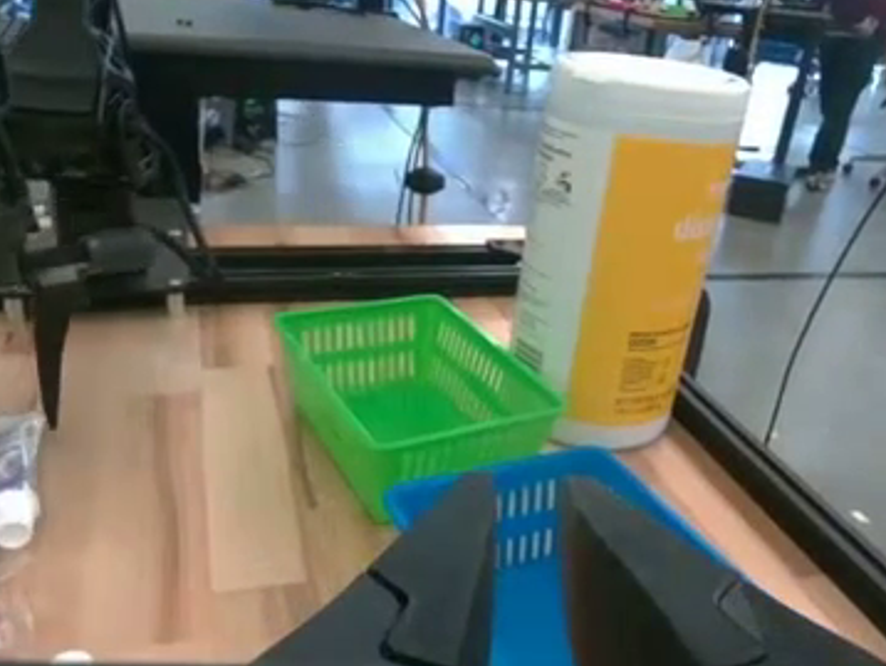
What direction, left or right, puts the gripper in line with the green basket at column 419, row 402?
left
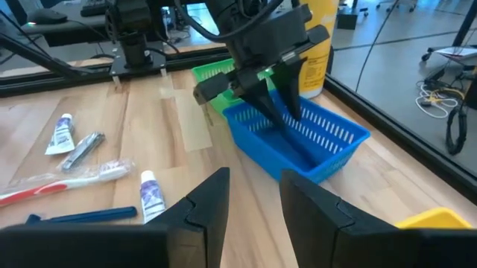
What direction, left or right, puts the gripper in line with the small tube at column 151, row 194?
left
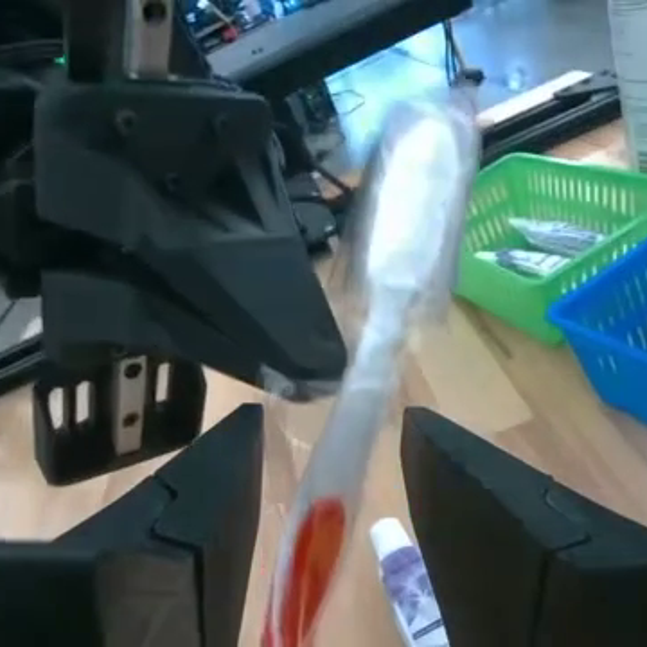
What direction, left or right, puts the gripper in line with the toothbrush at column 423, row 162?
right
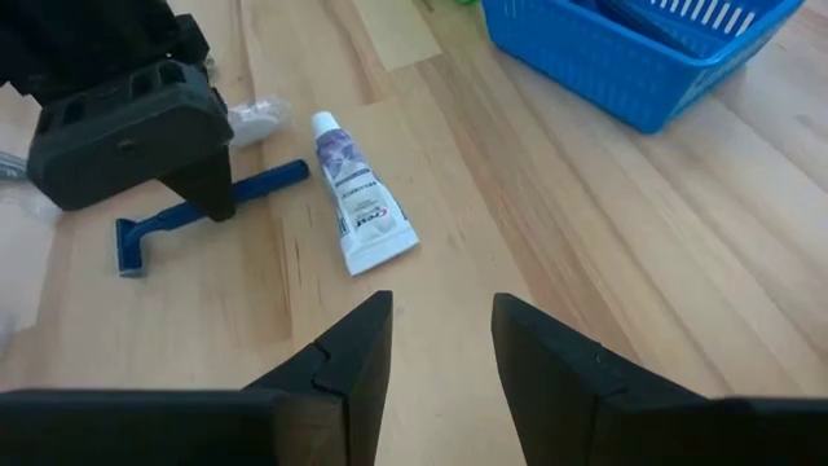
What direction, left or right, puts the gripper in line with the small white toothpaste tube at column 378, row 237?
left
